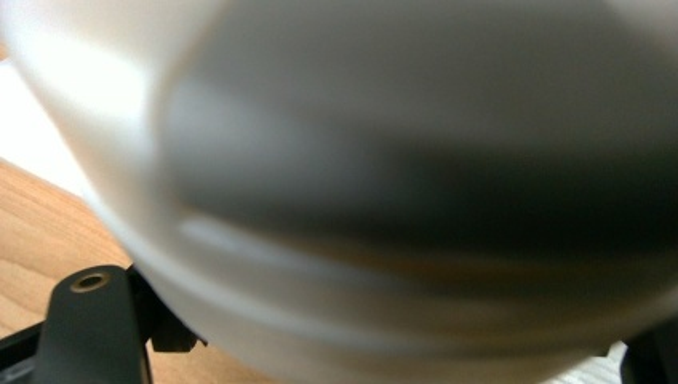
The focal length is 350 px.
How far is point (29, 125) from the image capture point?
203mm

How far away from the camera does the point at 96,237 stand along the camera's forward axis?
168 mm

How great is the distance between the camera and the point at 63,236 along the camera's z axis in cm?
16.9

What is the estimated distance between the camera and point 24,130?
201 millimetres

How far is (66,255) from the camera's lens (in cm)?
16.2

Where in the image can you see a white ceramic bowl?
(416, 183)

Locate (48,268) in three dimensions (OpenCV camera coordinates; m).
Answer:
(-0.133, 0.035, 0.158)

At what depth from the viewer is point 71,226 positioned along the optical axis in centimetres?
17.2

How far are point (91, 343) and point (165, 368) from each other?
8.8 centimetres

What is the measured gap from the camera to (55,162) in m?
0.191

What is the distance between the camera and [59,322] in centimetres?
5.9

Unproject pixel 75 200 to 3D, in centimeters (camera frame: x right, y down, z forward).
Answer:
(-13.8, 0.5, 18.2)
